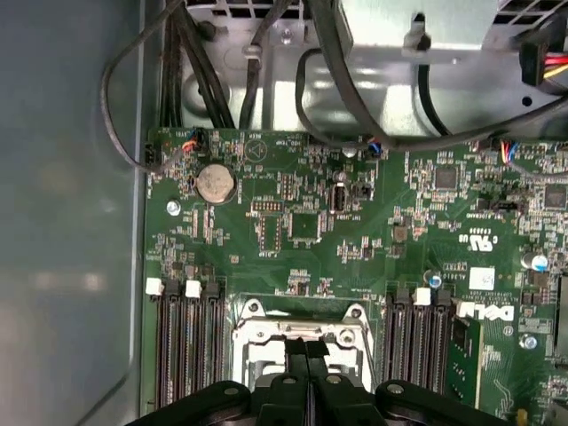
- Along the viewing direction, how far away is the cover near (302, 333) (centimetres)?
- 18.4 cm
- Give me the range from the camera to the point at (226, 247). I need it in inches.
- 7.6 in
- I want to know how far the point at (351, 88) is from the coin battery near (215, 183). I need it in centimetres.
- 8.9 cm
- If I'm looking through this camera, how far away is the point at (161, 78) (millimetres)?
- 203 mm
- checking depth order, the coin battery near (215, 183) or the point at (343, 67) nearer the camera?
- the point at (343, 67)
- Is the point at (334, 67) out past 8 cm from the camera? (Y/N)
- Y
